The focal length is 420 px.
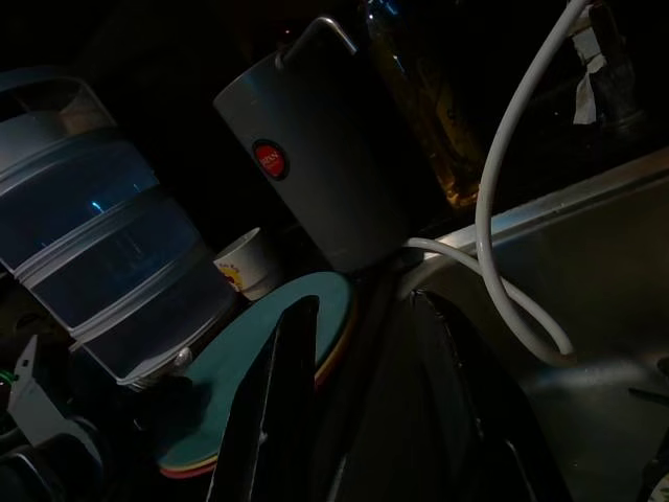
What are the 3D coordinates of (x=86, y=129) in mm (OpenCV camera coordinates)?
(-334, -147, 564)

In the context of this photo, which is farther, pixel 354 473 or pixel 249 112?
pixel 249 112

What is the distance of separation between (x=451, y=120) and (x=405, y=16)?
116 millimetres

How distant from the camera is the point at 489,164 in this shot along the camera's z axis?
0.309m

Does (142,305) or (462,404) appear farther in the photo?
(142,305)

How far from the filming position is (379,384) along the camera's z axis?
0.354 meters

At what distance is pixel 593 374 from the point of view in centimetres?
44.7

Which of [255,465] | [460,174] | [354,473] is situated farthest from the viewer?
[460,174]

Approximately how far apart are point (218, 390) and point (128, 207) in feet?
1.032

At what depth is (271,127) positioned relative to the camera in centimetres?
43.3

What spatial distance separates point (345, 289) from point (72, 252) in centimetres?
37.7

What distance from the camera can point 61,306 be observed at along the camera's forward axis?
0.564m

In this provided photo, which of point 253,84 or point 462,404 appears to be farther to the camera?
point 253,84

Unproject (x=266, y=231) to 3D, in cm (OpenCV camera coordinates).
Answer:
(-10.4, -1.0, 64.9)

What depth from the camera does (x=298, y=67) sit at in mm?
414

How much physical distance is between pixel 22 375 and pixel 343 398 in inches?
10.20

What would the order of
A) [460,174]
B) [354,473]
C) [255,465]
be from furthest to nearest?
1. [460,174]
2. [354,473]
3. [255,465]

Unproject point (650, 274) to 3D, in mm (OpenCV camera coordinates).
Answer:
(305, 36, 394)

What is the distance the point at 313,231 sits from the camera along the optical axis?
1.617 ft

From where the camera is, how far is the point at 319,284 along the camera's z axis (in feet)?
1.342

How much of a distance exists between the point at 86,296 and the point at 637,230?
0.650 m

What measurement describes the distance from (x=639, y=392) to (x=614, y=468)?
0.082m

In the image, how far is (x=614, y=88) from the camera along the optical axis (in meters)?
0.375
